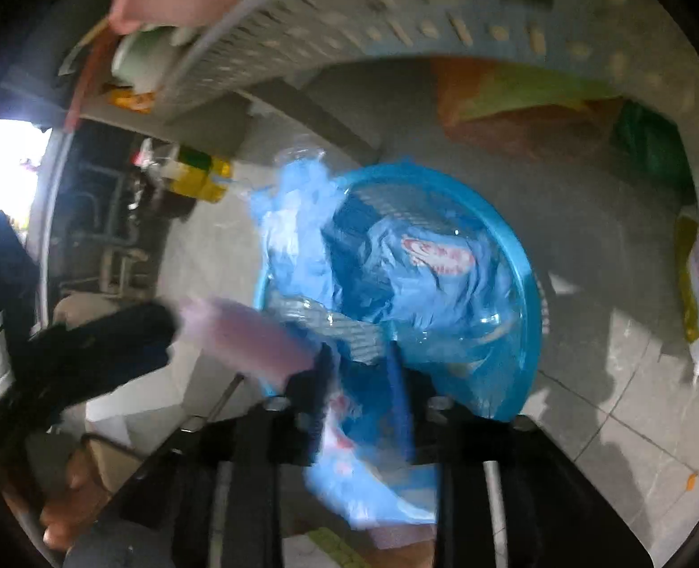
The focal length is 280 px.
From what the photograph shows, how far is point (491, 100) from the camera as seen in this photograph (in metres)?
0.261

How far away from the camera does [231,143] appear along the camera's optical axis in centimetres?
81.9

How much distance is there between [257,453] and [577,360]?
16.26 inches

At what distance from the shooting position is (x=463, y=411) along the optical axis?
77mm

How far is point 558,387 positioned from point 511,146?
378 mm

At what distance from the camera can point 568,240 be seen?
0.301 metres

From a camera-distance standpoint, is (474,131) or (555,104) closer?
(555,104)

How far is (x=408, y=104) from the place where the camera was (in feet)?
1.549

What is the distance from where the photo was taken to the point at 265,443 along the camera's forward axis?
6.7 centimetres

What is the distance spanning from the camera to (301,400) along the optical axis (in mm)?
94

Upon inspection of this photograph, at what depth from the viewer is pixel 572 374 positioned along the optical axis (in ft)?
0.925

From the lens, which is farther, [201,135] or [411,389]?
[201,135]

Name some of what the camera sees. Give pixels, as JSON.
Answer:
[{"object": "blue plastic wrapper", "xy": [396, 277]}]

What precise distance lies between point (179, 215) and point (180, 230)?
11.5cm

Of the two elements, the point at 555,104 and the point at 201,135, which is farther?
the point at 201,135

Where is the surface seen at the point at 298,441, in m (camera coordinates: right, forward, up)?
(-0.017, 0.080, -0.052)

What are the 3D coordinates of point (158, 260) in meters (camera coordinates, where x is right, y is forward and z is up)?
(-1.130, 1.342, 0.141)

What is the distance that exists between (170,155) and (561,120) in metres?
1.002
